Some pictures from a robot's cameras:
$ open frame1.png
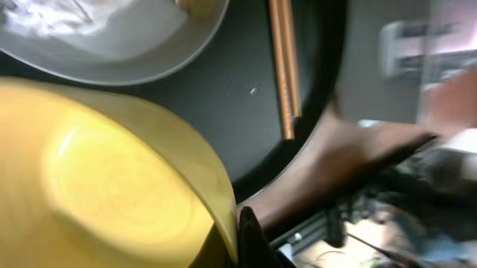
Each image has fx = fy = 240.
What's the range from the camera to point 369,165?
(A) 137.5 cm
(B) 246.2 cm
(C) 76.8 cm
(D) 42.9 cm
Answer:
D
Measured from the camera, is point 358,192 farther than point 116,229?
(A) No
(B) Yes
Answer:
B
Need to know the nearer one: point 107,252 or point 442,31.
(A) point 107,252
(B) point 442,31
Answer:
A
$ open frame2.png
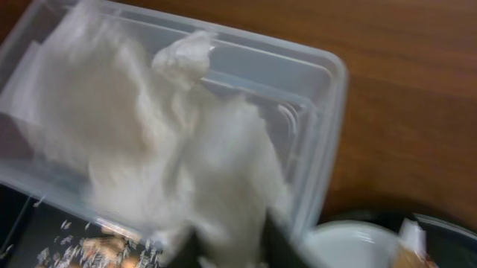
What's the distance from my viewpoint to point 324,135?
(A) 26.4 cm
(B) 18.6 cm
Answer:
B
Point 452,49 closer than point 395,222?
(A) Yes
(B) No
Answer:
B
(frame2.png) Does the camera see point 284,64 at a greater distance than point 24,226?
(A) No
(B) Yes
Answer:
A
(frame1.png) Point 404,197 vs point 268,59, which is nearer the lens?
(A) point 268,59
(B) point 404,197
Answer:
A
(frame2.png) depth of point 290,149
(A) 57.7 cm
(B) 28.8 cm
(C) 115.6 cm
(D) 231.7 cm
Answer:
B
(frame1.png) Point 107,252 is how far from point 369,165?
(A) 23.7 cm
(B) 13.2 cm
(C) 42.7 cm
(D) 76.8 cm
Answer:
C
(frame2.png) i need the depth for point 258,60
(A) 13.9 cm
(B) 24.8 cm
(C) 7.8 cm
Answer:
B
